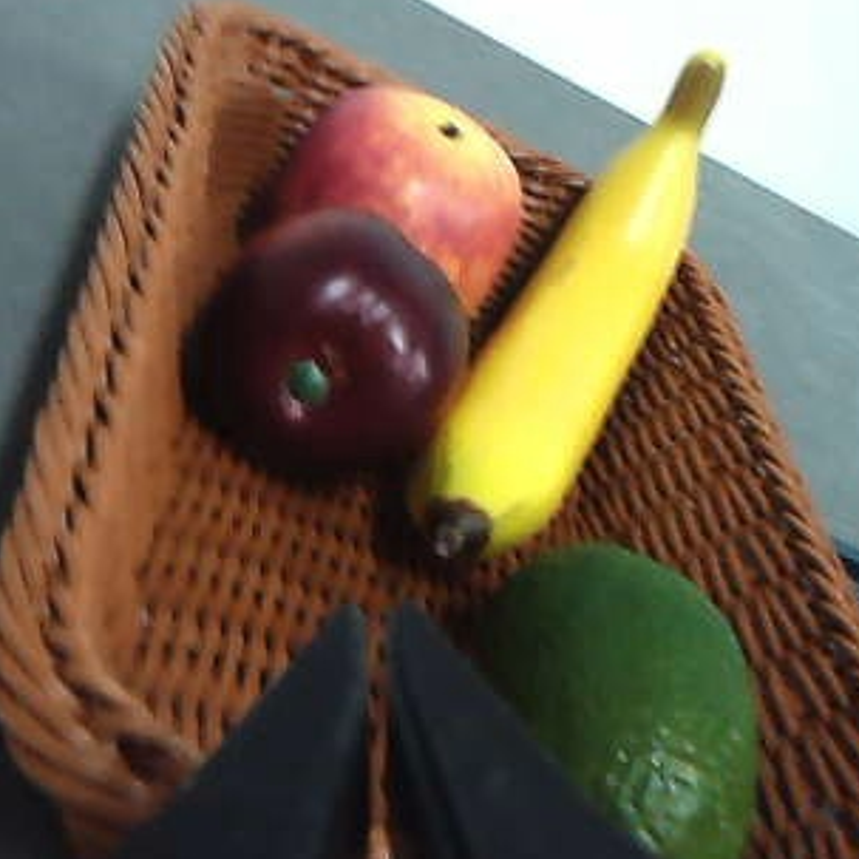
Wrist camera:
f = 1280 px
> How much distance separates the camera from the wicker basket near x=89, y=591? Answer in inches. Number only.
7.5
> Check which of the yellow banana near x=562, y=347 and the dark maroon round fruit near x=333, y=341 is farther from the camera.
yellow banana
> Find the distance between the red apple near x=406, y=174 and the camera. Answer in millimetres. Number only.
339
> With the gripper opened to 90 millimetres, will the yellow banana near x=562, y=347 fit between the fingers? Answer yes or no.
yes
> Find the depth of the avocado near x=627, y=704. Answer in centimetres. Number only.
24.2
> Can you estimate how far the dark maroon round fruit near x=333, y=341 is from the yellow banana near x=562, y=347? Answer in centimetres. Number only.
8.3
